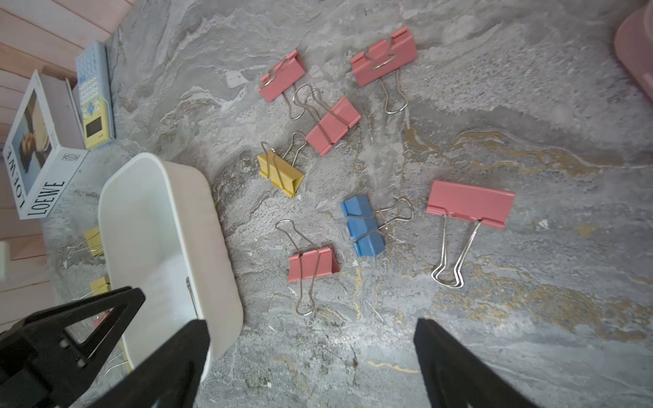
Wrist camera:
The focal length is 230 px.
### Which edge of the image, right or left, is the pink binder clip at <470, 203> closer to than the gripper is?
right

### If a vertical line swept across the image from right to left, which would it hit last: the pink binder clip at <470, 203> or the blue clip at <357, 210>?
the blue clip

